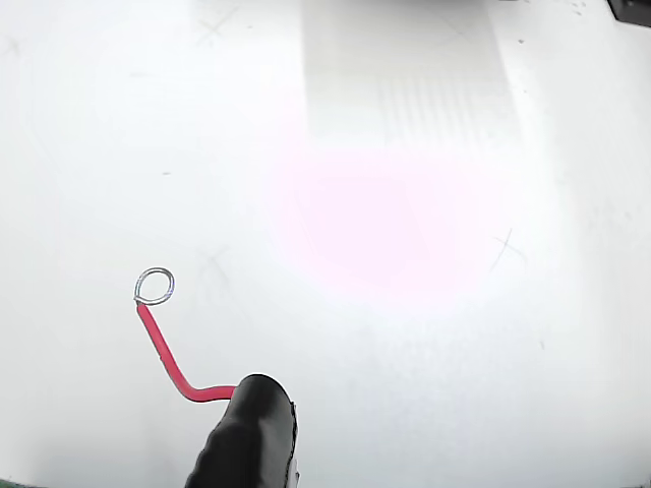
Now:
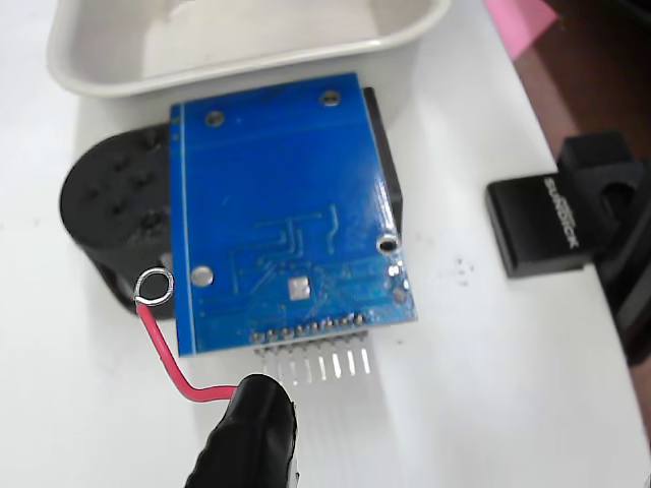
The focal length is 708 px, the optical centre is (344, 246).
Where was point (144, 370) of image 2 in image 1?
[263, 29]
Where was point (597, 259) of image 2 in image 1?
out of view
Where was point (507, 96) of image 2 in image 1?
out of view
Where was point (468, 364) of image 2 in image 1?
[580, 73]
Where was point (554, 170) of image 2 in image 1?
out of view
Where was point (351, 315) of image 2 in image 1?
out of view
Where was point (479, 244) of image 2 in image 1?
out of view
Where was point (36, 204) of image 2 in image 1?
out of view
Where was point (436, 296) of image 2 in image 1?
[550, 17]
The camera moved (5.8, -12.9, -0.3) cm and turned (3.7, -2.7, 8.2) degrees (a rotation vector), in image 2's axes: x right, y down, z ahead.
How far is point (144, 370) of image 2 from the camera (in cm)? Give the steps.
Same point in image 1: (263, 29)
Lens distortion: too large to triangulate
Estimated depth ≈ 30.6 cm
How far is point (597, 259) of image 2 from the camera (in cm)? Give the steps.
Same point in image 1: out of view, so can't triangulate
Estimated depth ≈ 31.7 cm
